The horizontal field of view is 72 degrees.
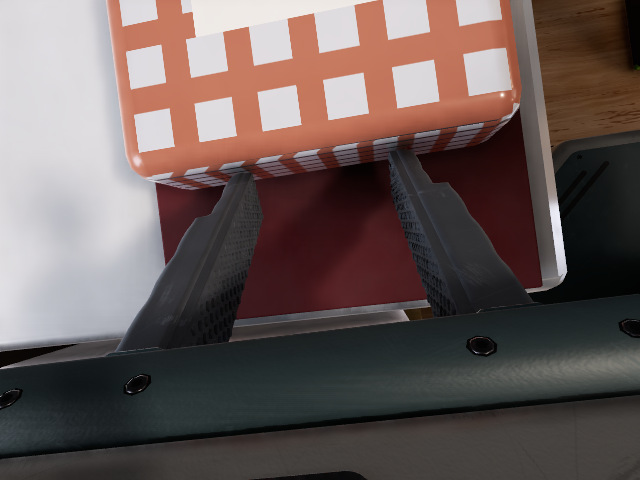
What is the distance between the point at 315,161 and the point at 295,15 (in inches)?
2.36

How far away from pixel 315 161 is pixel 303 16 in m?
0.059

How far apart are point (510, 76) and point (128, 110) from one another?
156mm

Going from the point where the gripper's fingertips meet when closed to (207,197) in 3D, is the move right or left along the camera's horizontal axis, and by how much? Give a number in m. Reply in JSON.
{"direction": "left", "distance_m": 0.064}

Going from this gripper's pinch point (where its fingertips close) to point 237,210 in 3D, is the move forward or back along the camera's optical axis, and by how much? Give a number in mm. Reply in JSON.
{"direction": "back", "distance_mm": 39}

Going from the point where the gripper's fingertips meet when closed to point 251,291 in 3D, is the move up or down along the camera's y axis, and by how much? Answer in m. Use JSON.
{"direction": "down", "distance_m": 0.054}

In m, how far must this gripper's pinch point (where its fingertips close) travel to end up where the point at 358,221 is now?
0.036

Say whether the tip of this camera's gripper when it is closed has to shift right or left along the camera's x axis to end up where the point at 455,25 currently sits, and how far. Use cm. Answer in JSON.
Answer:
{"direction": "right", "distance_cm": 5.0}

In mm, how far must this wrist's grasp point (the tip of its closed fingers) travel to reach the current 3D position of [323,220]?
32

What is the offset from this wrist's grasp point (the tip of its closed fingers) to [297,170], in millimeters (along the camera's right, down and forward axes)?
(-13, -9, 10)

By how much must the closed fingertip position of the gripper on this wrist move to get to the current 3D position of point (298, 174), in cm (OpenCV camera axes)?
(-1.3, -1.0, 3.0)

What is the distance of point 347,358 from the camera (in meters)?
0.073

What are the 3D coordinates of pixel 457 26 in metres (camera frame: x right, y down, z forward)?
(0.053, -0.082, 0.167)

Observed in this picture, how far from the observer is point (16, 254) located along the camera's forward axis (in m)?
0.284

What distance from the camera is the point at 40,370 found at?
83mm

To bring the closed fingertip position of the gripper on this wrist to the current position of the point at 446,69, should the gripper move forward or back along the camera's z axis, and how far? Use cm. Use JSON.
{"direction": "back", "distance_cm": 3.9}

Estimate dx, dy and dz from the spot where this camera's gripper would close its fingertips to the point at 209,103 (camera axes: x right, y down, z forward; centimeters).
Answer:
(-4.7, -3.1, -2.6)

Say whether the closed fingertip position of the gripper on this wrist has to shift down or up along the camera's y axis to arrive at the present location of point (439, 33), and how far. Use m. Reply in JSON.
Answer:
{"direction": "up", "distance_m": 0.054}

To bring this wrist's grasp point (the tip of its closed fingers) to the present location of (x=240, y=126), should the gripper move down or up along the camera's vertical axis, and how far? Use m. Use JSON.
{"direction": "up", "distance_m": 0.021}

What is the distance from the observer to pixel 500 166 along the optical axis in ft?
0.732
